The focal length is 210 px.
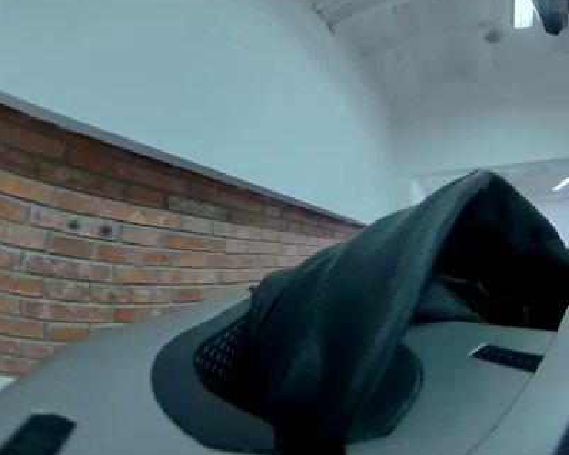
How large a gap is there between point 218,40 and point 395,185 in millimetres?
2449

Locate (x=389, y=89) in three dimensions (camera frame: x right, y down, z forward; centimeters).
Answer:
(128.6, -158.2, 207.9)

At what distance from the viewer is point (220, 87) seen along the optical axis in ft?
1.854

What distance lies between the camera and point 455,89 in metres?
1.886

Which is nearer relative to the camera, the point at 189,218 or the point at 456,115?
the point at 189,218

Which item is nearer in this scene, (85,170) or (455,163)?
(85,170)

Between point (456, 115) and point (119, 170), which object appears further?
point (456, 115)

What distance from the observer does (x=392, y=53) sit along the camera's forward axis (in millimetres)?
1545

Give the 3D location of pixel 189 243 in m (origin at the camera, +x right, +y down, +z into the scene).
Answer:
(-0.307, 0.061, 0.671)

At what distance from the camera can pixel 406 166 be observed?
234.6 centimetres

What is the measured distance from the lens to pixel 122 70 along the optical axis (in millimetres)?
345

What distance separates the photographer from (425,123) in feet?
7.178

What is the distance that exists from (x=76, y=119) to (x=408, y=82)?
285.7 centimetres

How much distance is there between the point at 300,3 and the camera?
2.795 feet

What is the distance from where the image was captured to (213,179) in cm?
72.0

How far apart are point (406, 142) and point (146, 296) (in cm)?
289.3

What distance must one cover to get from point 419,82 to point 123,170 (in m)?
2.863
